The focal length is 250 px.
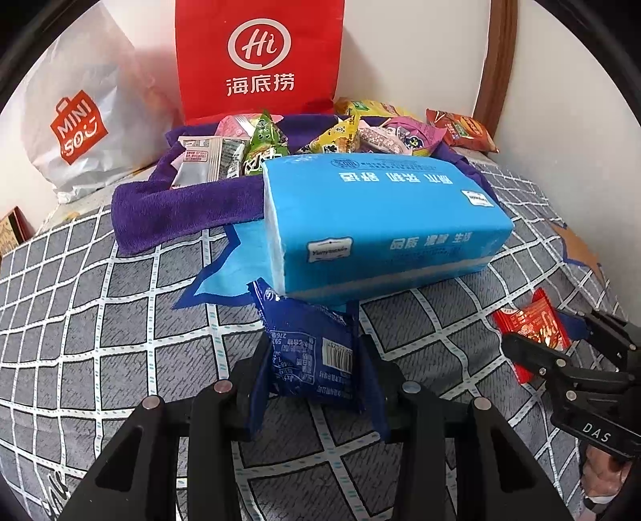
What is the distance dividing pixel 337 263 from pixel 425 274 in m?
0.07

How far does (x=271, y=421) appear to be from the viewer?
0.10 metres

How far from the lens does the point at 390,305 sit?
0.14 metres

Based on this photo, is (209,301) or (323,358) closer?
(323,358)

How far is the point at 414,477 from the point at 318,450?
0.06m

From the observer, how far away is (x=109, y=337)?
0.11m

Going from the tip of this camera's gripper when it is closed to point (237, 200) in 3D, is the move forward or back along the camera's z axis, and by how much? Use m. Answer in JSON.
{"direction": "forward", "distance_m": 0.036}

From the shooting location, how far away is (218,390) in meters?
0.07

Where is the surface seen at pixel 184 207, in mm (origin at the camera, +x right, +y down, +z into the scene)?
(-95, -51, 155)

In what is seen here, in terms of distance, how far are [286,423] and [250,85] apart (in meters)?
0.38

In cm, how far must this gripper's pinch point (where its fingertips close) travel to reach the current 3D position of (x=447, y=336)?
8.0

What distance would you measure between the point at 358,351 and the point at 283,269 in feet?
0.16

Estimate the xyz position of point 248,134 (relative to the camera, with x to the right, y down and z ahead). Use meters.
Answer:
(-0.070, -0.149, 0.217)

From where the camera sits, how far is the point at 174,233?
16.6cm

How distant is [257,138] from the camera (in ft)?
0.62

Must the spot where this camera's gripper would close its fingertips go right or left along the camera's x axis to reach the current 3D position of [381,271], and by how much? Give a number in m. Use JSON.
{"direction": "right", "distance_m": 0.034}

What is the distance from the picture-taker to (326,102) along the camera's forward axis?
301mm

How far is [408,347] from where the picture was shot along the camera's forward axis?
0.13 metres

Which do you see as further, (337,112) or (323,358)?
(337,112)

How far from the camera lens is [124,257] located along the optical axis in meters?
0.15

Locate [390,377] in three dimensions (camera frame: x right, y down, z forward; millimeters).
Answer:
(27, 36, 81)

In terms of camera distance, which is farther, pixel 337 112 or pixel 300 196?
pixel 337 112

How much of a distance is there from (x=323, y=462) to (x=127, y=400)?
0.350 ft

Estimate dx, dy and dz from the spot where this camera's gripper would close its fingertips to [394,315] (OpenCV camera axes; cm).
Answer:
(4.7, -1.3, 1.0)

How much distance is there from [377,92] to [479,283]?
458 millimetres

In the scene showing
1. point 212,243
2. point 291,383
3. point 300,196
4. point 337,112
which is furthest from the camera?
point 337,112

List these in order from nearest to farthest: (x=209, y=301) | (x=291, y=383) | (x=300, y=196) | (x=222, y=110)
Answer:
(x=291, y=383)
(x=300, y=196)
(x=209, y=301)
(x=222, y=110)
